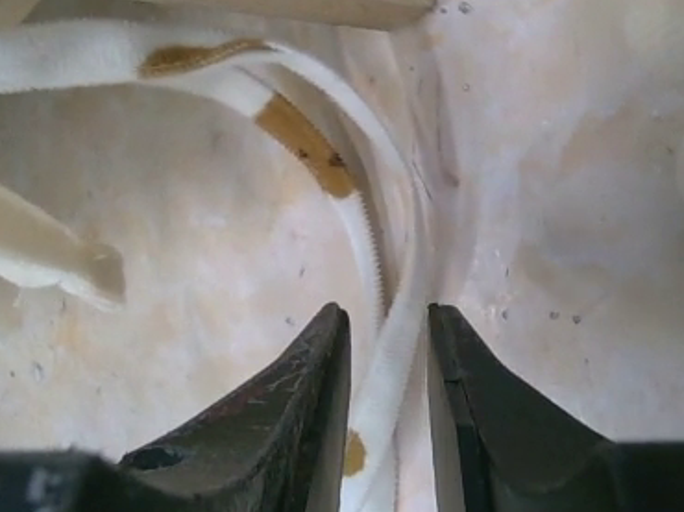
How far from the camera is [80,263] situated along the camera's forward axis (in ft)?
0.473

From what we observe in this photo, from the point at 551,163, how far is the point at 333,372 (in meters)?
0.069

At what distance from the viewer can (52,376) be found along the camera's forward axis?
32.4cm

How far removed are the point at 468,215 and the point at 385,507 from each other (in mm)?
88

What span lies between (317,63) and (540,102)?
0.163 ft

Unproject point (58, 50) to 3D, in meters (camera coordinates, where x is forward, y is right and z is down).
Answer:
(0.135, -0.051, -0.037)

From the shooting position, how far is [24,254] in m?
0.138

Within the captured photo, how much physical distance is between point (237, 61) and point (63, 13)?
3.3 centimetres

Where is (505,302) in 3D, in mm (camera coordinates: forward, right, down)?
(170, 39, 11)

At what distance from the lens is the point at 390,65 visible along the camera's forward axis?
0.592ft

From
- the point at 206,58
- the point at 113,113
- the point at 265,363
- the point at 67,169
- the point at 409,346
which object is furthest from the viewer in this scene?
the point at 67,169

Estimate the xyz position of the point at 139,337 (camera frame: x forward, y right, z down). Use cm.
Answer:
(27.5, -7.4, 3.0)

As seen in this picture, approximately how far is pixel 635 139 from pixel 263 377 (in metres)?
0.090

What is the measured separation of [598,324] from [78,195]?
0.209 metres

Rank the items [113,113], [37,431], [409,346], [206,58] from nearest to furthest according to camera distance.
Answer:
[206,58] → [409,346] → [113,113] → [37,431]

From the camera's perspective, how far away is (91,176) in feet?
0.914

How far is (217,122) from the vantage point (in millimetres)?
227

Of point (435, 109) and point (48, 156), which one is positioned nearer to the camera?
point (435, 109)

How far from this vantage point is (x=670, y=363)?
146mm

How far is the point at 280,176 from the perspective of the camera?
0.213 m

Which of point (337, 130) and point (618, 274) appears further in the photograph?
point (337, 130)

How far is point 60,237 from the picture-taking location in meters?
0.143

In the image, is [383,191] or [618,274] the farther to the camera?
[383,191]
